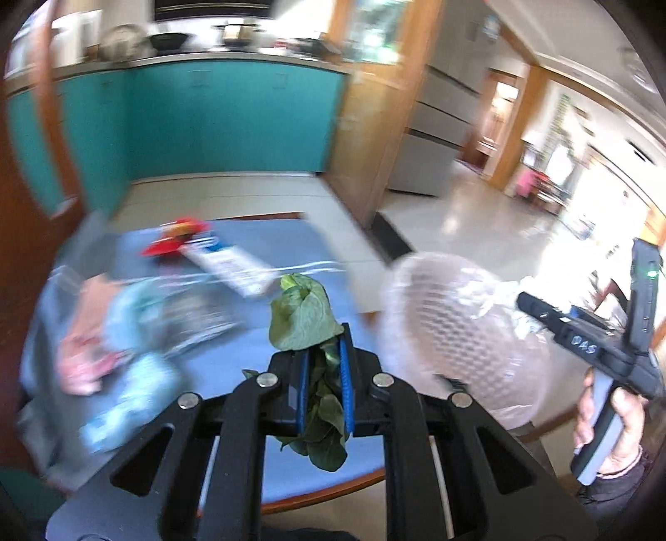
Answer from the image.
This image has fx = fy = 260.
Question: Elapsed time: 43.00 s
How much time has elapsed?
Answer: 43.00 s

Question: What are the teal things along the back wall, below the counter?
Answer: They are kitchen cabinets.

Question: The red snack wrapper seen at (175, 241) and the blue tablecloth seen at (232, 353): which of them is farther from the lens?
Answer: That would be the red snack wrapper.

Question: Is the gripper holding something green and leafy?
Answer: Yes, it is.

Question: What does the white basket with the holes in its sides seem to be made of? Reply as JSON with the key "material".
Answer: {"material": "plastic"}

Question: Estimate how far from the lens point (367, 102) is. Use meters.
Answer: Somewhere near 1.127 metres.

